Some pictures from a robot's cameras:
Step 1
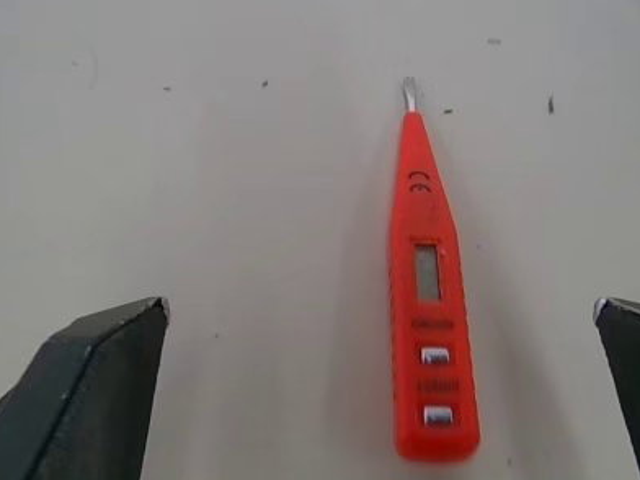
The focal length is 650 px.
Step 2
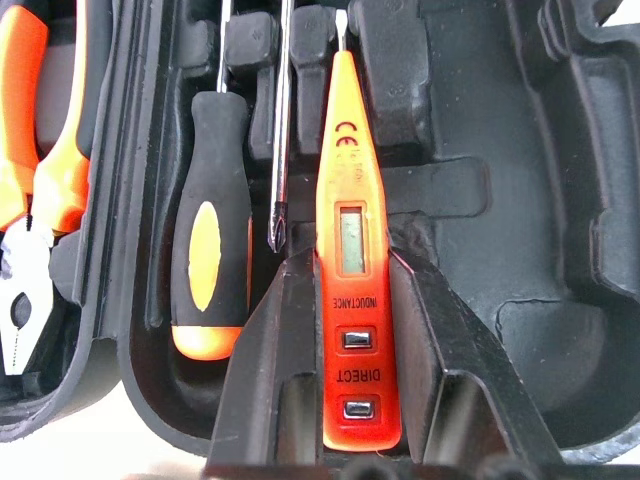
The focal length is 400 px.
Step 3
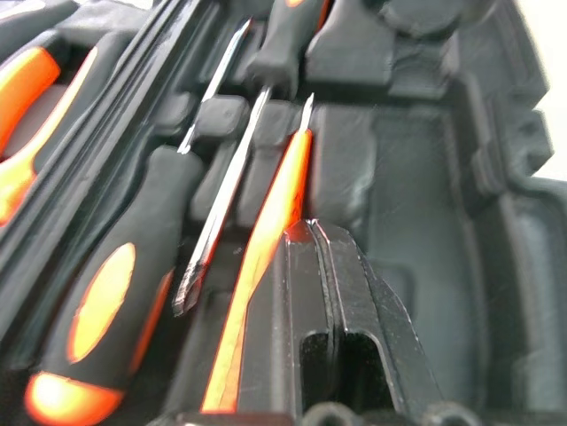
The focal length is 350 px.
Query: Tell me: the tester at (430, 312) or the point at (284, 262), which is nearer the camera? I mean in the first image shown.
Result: tester at (430, 312)
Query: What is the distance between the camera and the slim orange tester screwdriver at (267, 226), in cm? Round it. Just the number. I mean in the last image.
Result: 10
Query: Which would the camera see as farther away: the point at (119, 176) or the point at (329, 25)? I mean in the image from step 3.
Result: point at (329, 25)
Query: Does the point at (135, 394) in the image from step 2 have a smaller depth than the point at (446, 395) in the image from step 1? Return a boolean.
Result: True
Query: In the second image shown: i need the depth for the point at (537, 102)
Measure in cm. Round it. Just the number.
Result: 12
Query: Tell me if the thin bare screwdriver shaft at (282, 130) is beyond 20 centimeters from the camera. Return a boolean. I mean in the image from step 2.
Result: False
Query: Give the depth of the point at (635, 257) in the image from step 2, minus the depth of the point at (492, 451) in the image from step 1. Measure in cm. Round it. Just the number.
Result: -4
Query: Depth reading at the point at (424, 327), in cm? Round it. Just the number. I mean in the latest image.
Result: 10
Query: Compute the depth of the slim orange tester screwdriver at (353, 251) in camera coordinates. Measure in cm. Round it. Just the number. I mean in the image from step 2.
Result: 9
